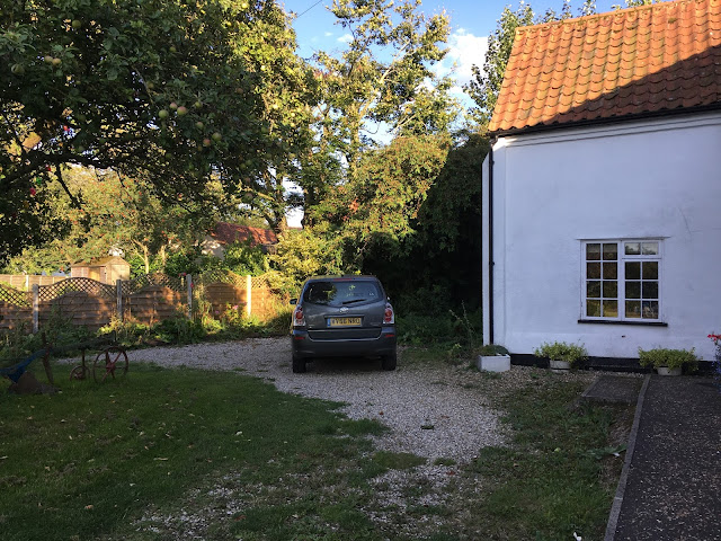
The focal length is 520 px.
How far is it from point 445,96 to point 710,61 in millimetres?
15402

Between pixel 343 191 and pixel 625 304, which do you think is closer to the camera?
pixel 625 304

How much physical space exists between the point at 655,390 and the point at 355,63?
1837 cm

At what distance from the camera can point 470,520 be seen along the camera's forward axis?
364cm

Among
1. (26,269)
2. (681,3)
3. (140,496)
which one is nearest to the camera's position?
(140,496)

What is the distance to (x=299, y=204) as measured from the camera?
19.9 metres

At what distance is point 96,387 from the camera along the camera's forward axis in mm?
7145

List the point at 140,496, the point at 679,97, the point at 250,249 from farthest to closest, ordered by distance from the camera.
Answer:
the point at 250,249, the point at 679,97, the point at 140,496

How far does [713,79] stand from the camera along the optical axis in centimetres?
842

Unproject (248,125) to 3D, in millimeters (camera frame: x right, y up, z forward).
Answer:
(-1000, 1291, 4648)

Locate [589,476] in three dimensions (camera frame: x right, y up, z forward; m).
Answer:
(1.87, -1.68, 4.25)

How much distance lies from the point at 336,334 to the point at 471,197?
22.2ft

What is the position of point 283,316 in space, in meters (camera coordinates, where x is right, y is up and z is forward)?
(-2.34, -1.38, 15.78)

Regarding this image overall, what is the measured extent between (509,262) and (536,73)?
13.0ft

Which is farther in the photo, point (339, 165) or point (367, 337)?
point (339, 165)

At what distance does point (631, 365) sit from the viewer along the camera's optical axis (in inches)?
340

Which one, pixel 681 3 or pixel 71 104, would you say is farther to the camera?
pixel 681 3

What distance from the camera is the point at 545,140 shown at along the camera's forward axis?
938 cm

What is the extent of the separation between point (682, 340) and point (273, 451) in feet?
22.7

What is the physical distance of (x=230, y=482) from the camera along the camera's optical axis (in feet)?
13.9

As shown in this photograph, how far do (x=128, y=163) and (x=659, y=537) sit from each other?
19.7 feet

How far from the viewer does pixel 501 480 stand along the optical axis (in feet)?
14.3

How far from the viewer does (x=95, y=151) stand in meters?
5.75
